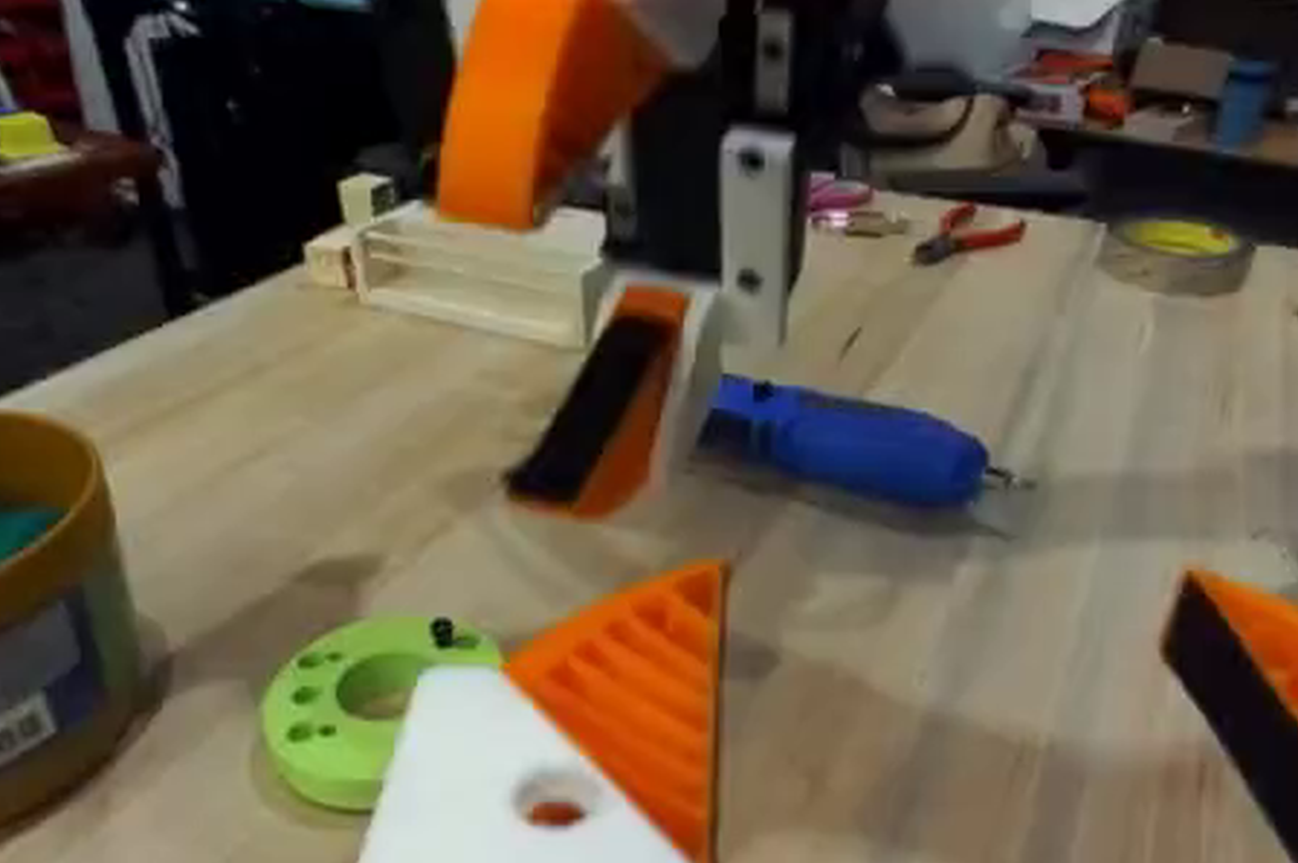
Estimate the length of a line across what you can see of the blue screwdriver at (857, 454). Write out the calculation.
Actual span ≈ 4.4 cm
Edges: (850, 490), (868, 402)
Span in the image = √((868 − 850)² + (490 − 402)²) = 90 px
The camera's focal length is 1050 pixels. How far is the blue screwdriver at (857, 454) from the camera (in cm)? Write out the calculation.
Depth = focal length × actual span ÷ span in the image = 1050 × 4.4 ÷ 90 = 51.3 cm
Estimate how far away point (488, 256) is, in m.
0.699
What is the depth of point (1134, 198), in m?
1.953
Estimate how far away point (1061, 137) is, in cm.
192.2
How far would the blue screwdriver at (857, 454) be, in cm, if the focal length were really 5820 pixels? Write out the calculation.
Depth = focal length × actual span ÷ span in the image = 5820 × 4.4 ÷ 90 = 284.5 cm
